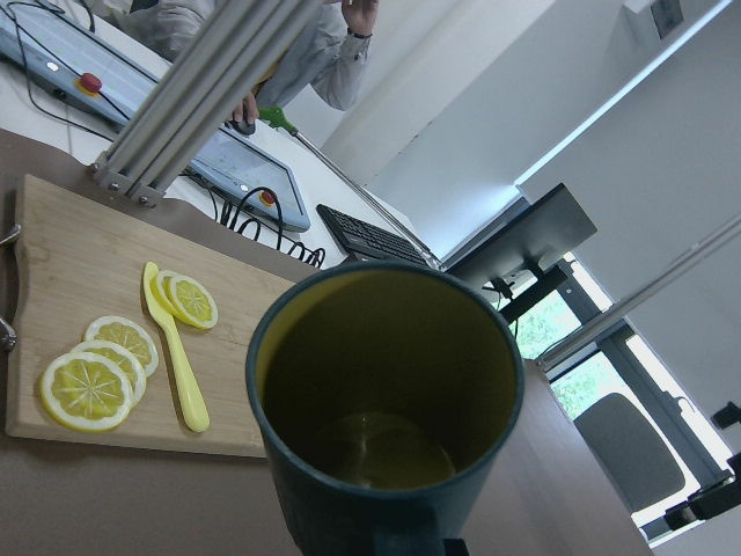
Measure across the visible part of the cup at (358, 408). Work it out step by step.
True size ~ 7.3 cm
Opposite edges: (251, 408), (521, 408)
Size in pixels = 521 - 251 = 270 px
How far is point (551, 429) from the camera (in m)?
1.192
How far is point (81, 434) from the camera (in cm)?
34.3
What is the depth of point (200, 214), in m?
0.638
